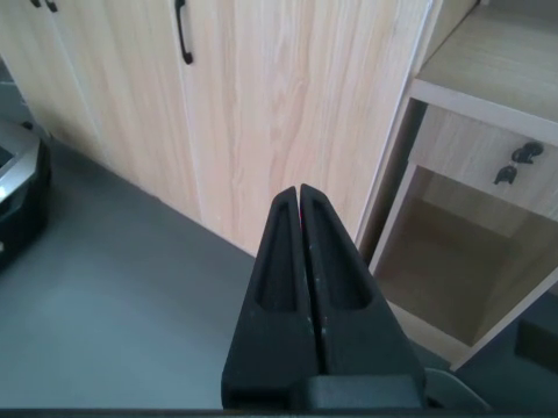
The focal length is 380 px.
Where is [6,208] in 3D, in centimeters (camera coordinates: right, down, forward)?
(-71.0, -0.1, 94.6)

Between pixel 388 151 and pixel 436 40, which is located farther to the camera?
pixel 388 151

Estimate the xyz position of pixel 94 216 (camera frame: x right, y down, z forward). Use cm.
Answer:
(-59.4, 2.6, 118.7)

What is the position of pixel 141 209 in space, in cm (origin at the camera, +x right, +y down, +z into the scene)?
(-45.1, 0.4, 121.2)

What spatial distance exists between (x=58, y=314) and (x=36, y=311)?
0.205 ft

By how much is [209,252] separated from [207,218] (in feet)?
0.360

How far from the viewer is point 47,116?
1214 mm

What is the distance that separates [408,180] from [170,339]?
2.270 feet

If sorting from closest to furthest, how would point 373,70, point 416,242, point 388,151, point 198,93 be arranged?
point 373,70, point 388,151, point 198,93, point 416,242

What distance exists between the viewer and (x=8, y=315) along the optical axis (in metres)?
0.968

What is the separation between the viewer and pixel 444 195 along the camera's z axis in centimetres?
113.1

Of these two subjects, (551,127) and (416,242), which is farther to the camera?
(416,242)

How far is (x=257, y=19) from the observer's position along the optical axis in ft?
2.011

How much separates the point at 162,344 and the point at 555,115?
91.5cm

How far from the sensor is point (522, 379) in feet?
3.368

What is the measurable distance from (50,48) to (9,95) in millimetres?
682

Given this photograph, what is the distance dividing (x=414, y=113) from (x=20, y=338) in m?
1.055

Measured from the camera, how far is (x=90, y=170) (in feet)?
4.314

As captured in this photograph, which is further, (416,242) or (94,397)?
(416,242)

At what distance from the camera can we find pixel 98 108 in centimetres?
102.0

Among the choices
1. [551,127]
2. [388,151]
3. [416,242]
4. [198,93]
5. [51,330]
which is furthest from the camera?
[416,242]

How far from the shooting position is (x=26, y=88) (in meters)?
1.167

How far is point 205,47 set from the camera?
0.698 m
